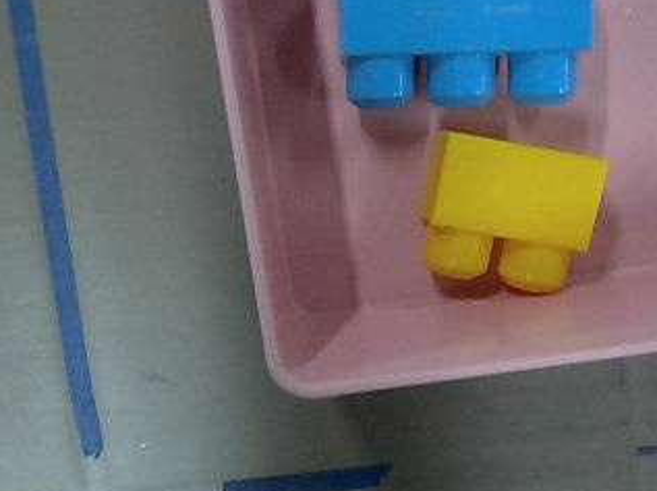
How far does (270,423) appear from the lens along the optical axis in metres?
0.435

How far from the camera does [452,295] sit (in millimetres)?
418

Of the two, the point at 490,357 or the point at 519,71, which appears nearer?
the point at 490,357

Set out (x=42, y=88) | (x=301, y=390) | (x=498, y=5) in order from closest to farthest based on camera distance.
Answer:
(x=301, y=390) < (x=498, y=5) < (x=42, y=88)

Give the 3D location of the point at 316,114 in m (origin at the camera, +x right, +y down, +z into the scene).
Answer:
(-0.006, -0.056, 0.411)

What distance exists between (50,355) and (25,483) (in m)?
0.062

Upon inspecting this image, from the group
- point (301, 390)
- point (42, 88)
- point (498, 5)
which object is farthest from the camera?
point (42, 88)

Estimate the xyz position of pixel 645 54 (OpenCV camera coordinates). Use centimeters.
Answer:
(13.4, -8.1, 41.5)

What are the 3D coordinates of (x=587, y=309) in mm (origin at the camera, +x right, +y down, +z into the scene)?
(99, 25, 374)

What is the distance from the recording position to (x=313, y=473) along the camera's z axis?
43.8cm

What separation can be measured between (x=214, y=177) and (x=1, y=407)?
144 mm

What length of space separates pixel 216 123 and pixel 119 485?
0.171 metres

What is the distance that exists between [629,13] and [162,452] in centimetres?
28.0

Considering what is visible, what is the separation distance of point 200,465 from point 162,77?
176 mm

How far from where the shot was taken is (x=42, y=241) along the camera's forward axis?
0.422 metres

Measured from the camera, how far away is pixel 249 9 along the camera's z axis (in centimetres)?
40.6

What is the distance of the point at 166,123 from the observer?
419 mm

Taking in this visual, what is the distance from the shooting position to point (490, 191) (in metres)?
0.386

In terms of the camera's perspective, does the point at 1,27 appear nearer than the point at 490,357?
No

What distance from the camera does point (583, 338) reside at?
0.335 m

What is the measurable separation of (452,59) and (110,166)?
0.155m

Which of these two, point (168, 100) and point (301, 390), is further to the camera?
point (168, 100)

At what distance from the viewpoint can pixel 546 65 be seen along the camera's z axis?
1.261 ft
